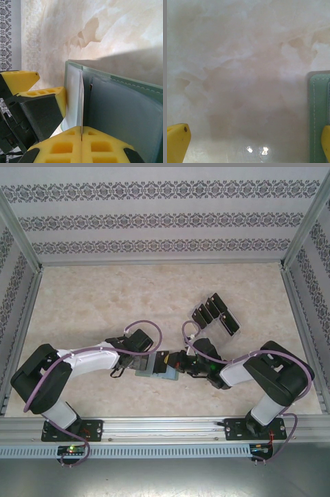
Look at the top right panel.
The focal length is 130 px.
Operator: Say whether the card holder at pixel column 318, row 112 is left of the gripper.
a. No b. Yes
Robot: a
